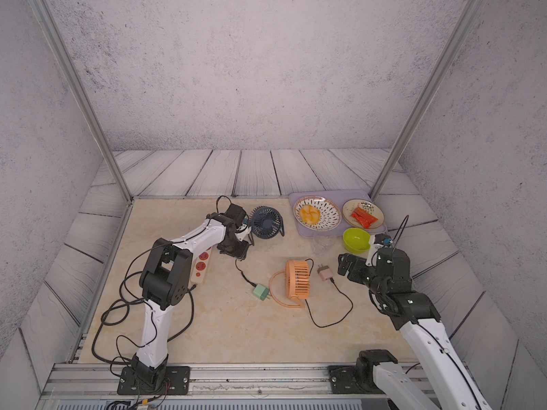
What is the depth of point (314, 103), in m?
0.933
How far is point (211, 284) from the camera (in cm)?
95.1
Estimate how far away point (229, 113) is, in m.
0.962
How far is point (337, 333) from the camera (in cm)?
83.7
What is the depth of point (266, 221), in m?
1.021
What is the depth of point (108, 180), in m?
1.114
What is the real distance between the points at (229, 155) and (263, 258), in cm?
45.1
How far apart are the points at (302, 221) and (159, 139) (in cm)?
68.0
